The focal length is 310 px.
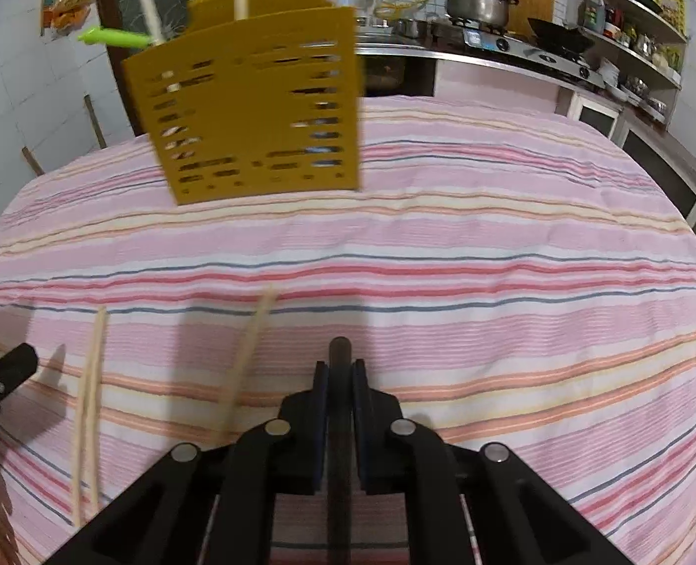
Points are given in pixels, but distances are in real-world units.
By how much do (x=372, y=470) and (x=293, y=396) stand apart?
0.038m

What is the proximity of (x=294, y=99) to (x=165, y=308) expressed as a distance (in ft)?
0.472

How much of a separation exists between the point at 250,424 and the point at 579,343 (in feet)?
0.550

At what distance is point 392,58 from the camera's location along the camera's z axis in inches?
30.62

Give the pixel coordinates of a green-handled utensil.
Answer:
[114, 38]

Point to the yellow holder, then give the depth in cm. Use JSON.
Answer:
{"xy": [258, 108], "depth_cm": 16.2}

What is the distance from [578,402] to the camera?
0.357 ft

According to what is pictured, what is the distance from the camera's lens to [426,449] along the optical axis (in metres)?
0.065

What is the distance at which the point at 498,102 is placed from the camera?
0.858 metres

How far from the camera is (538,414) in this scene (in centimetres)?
10.9

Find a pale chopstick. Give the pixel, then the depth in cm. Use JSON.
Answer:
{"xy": [248, 356], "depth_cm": 13.2}

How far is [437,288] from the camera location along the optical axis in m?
0.153

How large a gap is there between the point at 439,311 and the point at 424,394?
4.3cm

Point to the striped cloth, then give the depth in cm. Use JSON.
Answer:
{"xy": [511, 271], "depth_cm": 15.8}

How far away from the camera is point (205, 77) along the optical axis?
5.53 inches

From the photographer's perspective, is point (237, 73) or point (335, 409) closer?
point (335, 409)

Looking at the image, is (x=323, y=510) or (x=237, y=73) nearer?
(x=323, y=510)

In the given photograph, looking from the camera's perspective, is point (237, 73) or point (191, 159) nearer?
point (237, 73)

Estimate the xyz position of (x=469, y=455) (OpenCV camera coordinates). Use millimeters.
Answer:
(32, 45, 67)

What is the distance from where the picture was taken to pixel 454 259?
0.540ft

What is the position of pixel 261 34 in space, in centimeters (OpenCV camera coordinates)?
(-4.7, -14.0, 12.5)
